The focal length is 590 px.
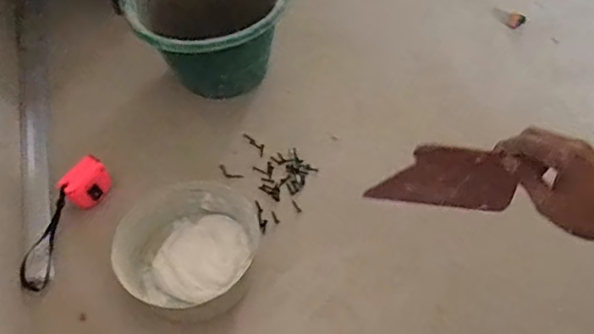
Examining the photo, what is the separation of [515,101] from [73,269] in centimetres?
74.4

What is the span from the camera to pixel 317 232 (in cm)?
86.7

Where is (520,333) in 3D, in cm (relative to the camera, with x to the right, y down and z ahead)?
(28.9, 21.5, 77.6)

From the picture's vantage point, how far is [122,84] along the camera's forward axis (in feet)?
3.446

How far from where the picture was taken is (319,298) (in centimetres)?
81.1

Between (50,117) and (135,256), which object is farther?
(50,117)

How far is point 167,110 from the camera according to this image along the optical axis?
1047 mm

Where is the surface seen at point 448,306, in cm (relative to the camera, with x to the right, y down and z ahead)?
(20.3, 18.8, 80.6)

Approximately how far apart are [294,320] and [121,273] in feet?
0.770

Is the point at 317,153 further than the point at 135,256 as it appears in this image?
Yes

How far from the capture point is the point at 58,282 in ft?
2.735

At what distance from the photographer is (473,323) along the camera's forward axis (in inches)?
30.96

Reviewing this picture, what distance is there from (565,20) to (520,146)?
2.137 ft

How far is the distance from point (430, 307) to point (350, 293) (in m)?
0.108

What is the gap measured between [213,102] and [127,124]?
0.557ft

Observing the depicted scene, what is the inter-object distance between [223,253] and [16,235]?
0.293m

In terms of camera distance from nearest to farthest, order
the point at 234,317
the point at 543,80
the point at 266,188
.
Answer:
the point at 234,317 → the point at 266,188 → the point at 543,80

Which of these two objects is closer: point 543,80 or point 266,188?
point 266,188

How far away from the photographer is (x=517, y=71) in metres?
1.003

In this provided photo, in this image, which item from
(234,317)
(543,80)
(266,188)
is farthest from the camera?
(543,80)

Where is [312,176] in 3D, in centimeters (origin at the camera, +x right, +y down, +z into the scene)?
(2.4, 1.4, 91.5)

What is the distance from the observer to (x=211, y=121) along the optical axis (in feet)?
3.310

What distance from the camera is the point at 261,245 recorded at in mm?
841
